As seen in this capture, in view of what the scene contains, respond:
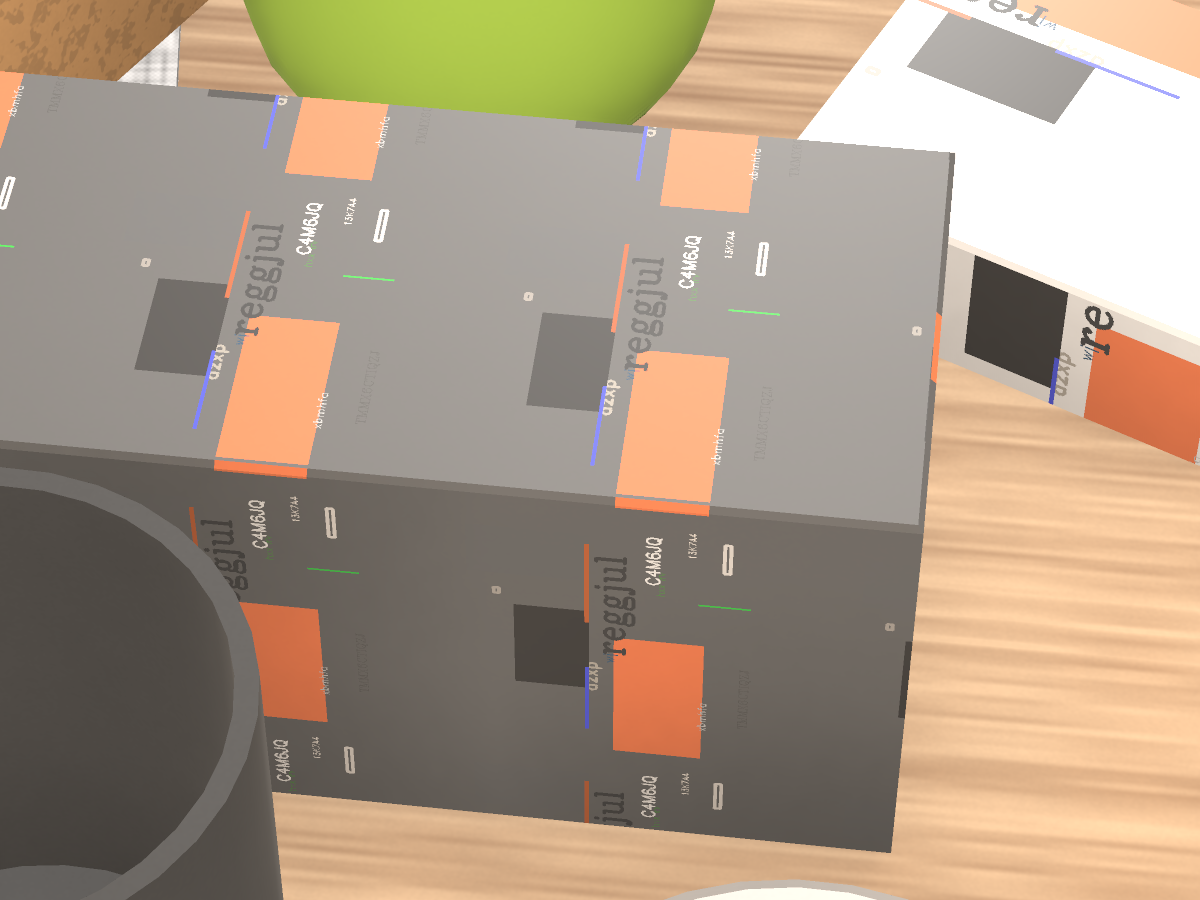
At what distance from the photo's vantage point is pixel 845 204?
0.532m

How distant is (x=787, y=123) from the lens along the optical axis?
65.0 centimetres

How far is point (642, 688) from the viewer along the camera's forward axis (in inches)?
20.72

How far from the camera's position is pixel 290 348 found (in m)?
0.514

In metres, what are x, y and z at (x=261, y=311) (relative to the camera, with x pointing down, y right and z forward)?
(-0.019, -0.045, 0.519)

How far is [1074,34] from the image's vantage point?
24.58 inches

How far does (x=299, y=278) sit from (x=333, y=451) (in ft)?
0.104

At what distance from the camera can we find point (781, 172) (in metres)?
0.536

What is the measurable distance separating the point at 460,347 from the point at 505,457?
20 millimetres

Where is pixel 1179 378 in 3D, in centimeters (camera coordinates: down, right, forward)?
(-1.1, 8.8, 58.8)

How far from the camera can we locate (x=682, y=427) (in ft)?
1.658

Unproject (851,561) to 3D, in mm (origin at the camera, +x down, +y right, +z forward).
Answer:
(14, 33, 500)

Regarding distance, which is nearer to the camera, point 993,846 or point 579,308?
point 579,308

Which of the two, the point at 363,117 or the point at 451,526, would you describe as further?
the point at 363,117

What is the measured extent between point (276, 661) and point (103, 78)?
15.4cm

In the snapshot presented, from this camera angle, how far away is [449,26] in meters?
0.591

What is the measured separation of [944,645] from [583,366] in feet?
0.305

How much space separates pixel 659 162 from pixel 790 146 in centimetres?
1.9

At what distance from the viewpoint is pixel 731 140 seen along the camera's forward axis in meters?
0.540

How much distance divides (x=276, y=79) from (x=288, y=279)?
5.52 inches
